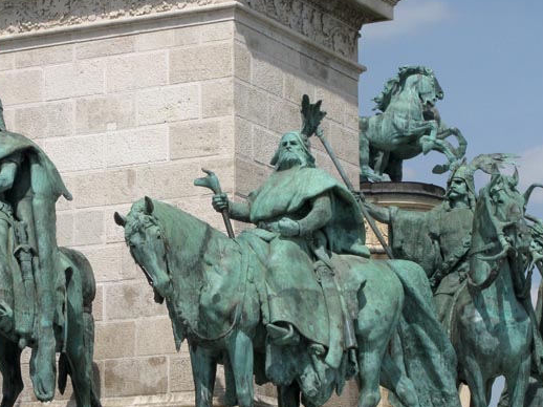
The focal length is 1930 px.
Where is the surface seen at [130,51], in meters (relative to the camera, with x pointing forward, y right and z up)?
(22.28, -1.63, 1.75)

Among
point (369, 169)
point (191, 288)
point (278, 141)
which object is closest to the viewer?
point (191, 288)

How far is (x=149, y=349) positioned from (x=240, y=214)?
2.33 metres

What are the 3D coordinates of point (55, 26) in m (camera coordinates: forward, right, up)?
(22.76, -2.55, 2.08)

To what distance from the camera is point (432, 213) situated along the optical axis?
2152 centimetres

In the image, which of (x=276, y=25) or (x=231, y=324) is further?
(x=276, y=25)

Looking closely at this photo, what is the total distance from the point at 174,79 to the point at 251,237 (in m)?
3.19

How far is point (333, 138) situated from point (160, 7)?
2802mm

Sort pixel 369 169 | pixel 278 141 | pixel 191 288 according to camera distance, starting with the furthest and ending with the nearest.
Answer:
pixel 369 169, pixel 278 141, pixel 191 288

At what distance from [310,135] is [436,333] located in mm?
2628

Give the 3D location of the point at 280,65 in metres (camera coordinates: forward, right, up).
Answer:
(22.62, 0.10, 1.61)

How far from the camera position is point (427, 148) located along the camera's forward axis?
39.5 m

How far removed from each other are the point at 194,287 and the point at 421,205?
2240 cm

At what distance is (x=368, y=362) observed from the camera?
19.4 meters

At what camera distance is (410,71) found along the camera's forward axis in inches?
1588

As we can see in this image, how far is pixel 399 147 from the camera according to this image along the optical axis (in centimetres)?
3960

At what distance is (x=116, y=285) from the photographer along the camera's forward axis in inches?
855

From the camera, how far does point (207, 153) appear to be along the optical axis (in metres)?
21.6

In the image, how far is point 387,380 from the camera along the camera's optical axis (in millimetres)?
20148

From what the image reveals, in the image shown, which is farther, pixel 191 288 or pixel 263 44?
pixel 263 44

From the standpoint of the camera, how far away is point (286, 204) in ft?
64.2

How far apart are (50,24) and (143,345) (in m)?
4.12

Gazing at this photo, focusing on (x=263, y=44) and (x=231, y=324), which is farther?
(x=263, y=44)
